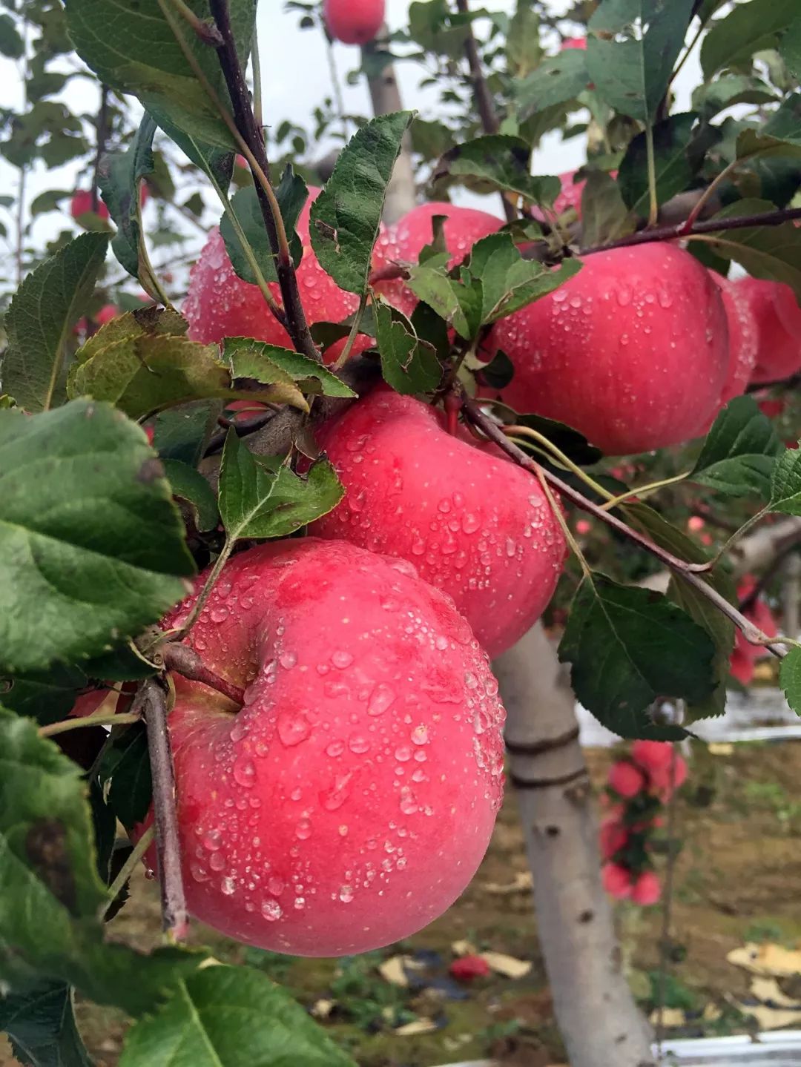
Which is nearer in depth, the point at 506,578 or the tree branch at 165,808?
tree branch at 165,808

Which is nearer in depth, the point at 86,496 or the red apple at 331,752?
point at 86,496

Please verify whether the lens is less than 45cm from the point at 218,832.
Yes.

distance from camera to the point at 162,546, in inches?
8.5

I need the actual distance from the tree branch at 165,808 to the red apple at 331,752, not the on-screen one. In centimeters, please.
3.6

